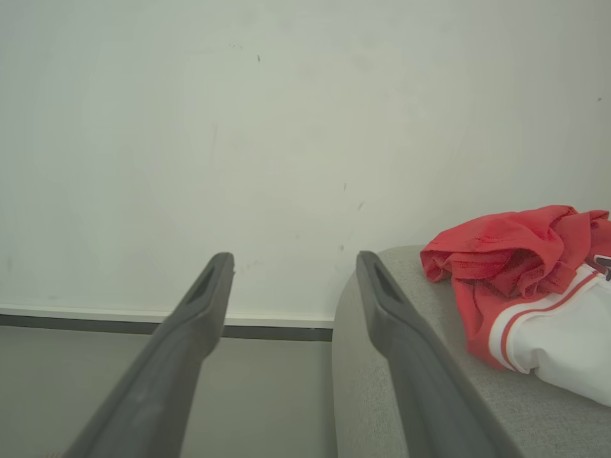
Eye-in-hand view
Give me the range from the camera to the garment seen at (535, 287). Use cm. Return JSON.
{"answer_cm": 24.8}

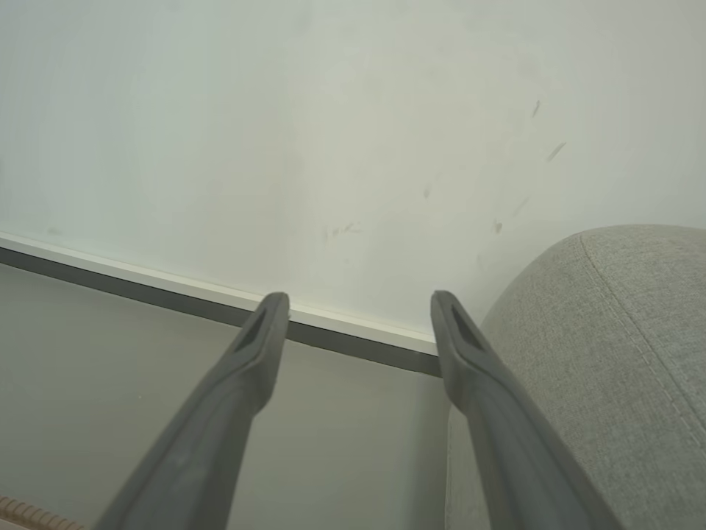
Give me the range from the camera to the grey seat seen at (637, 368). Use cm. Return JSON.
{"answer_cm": 14.0}

